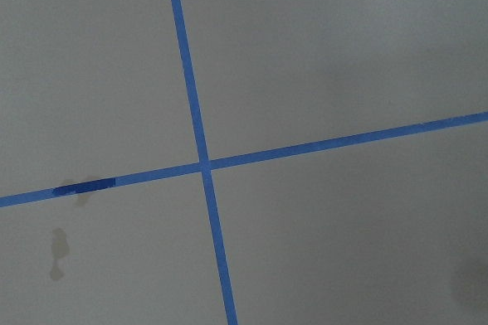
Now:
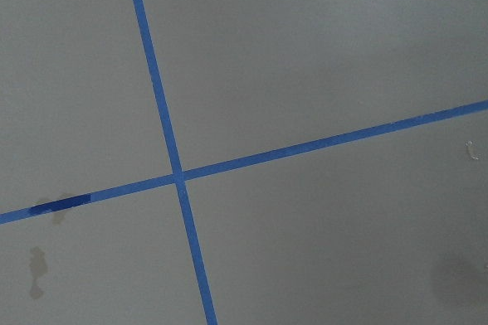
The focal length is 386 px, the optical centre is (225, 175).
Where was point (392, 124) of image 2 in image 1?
[422, 125]
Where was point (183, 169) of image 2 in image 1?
[210, 158]
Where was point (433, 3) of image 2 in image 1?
[470, 5]
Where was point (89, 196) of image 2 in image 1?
[114, 180]
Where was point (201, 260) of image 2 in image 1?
[223, 251]
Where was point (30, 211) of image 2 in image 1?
[54, 192]
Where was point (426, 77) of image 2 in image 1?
[459, 79]
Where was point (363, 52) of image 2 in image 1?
[396, 51]
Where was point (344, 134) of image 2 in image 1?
[374, 132]
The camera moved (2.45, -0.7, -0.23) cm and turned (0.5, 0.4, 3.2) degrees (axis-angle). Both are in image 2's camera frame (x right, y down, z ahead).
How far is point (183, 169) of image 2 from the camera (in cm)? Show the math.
In image 1: (210, 158)
Lens distortion: small
With the camera's turn undone = (210, 158) rotated by (-0.5, -0.4, -3.2) degrees = (206, 162)
Parallax in x = 206 - 183 = 23 px
Pixels from centre = 206 - 225 = -19 px
Depth = (focal length × move right - pixels from centre × move ahead) / parallax = (386 × 2.45 - (-19) × (-0.23)) / 23 = (945.7 - 4.37) / 23 = 941.33 / 23 = 40.9 cm
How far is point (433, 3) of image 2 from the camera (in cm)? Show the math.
In image 1: (470, 5)
Lens distortion: small
With the camera's turn undone = (470, 5) rotated by (-0.5, -0.4, -3.2) degrees = (456, -3)
Parallax in x = 456 - 433 = 23 px
Pixels from centre = 456 - 225 = 231 px
Depth = (focal length × move right - pixels from centre × move ahead) / parallax = (386 × 2.45 - 231 × (-0.23)) / 23 = (945.7 - (-53.13)) / 23 = 998.83 / 23 = 43.4 cm
